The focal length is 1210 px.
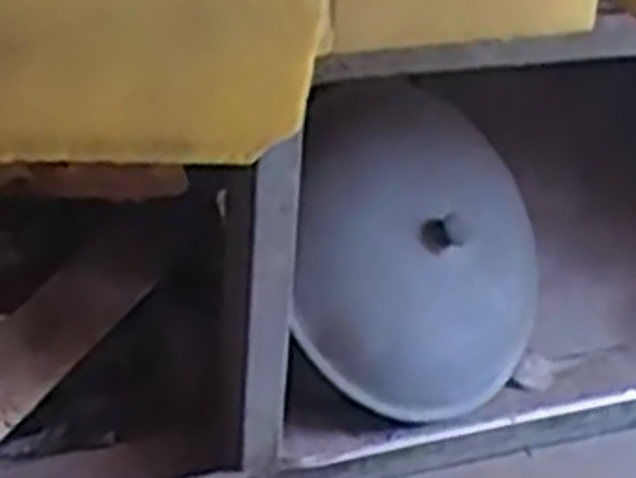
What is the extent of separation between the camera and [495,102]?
1105 mm

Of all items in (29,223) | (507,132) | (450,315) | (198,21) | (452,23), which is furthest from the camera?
(507,132)

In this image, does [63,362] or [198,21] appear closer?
[198,21]

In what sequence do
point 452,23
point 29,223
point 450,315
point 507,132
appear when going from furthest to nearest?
point 507,132 > point 450,315 > point 29,223 > point 452,23

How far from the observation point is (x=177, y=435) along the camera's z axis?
943 mm

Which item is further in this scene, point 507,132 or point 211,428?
point 507,132

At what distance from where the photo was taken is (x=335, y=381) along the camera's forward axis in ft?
3.116

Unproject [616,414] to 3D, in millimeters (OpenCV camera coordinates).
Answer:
(261, 154, 1054)

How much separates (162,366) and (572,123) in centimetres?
45.4

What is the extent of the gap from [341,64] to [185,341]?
29.4 centimetres

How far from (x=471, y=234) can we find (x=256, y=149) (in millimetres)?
319

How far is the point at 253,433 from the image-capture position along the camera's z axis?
0.930 metres

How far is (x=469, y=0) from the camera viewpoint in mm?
761

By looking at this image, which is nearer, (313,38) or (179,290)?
(313,38)

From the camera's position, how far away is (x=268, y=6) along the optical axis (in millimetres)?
691

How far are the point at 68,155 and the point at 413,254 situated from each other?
362 millimetres

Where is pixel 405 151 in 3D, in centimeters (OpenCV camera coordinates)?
(7.2, -7.2, 99.7)

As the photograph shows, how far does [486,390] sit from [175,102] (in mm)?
455

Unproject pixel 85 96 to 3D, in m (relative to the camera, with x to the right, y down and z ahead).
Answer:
(-0.125, -0.077, 0.658)

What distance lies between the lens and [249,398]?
0.924m

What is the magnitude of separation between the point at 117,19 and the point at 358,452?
457 millimetres

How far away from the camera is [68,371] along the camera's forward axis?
93.3cm

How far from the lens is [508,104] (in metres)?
1.110
